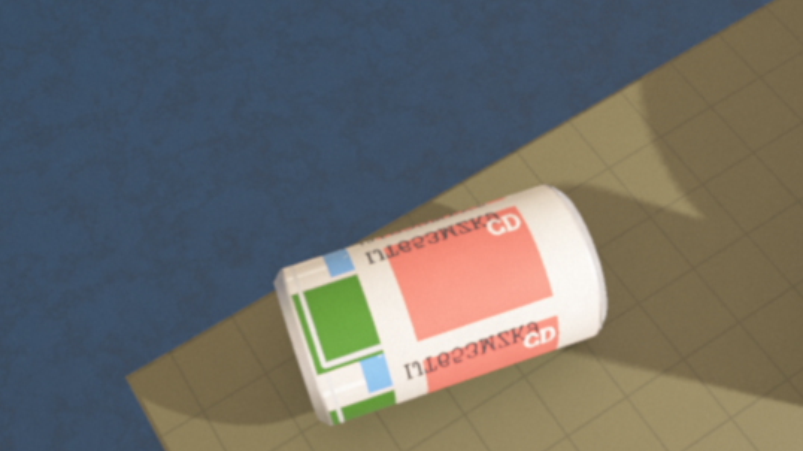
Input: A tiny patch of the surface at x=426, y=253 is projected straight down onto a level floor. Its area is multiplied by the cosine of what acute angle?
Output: 17 deg.
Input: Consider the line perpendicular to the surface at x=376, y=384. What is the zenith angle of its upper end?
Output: 63 deg.
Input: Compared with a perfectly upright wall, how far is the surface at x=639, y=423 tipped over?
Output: 90 deg.
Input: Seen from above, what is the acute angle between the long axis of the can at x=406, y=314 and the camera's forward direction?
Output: 74 deg.
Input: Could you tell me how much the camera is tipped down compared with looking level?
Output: 63 deg.
